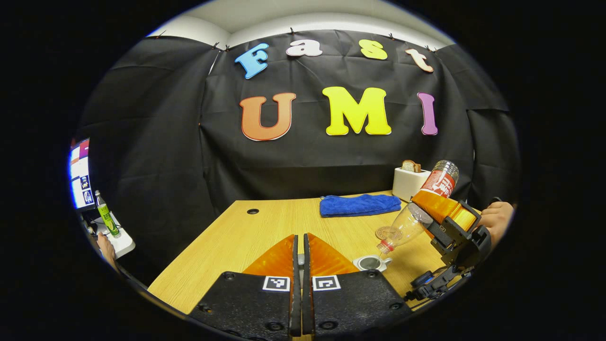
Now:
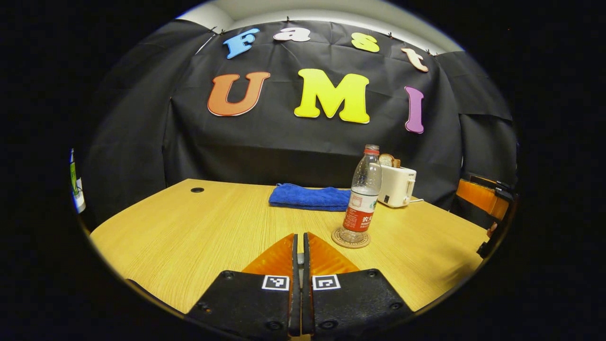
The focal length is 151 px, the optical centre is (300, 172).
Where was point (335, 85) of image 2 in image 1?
[357, 101]
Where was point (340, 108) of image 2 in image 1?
[365, 123]
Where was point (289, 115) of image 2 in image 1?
[322, 135]
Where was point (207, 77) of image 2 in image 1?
[231, 100]
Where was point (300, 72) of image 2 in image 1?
[324, 91]
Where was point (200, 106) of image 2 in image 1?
[235, 132]
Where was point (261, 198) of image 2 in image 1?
[313, 212]
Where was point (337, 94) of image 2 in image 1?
[361, 110]
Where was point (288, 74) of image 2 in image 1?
[312, 93]
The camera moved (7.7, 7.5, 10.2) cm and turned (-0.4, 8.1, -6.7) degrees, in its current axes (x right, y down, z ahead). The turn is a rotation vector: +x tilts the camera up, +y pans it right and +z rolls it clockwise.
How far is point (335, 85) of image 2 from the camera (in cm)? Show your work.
In image 1: (357, 101)
Lens distortion: too large to triangulate
Depth by eye: about 57.4 cm
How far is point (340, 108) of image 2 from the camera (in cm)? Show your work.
In image 1: (365, 123)
Lens distortion: too large to triangulate
Depth by eye: about 58.9 cm
